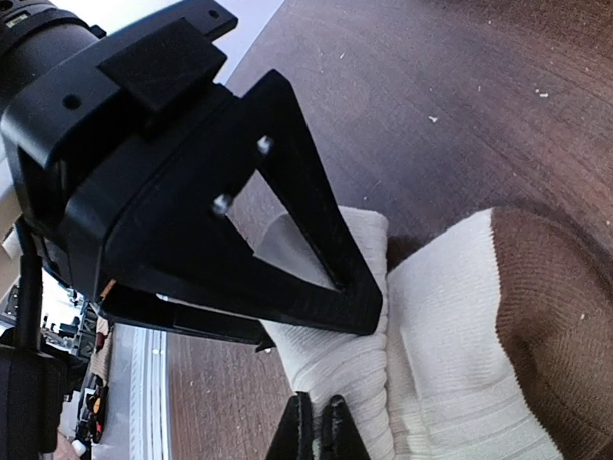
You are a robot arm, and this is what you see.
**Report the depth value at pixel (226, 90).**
I'd say 0.073 m.

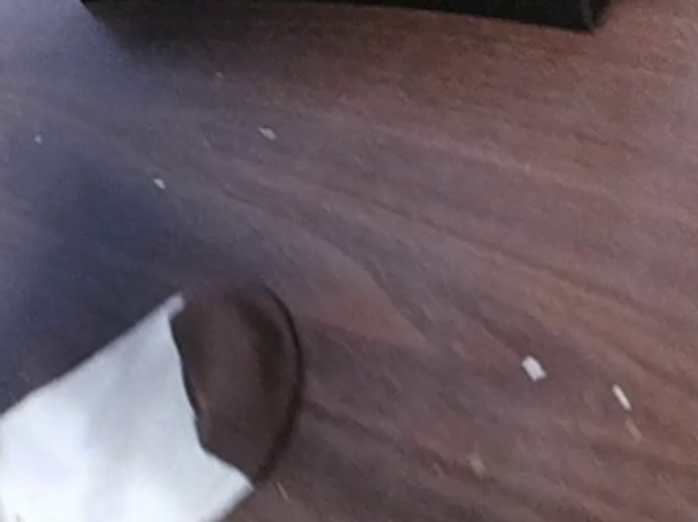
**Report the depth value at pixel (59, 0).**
I'd say 0.431 m.

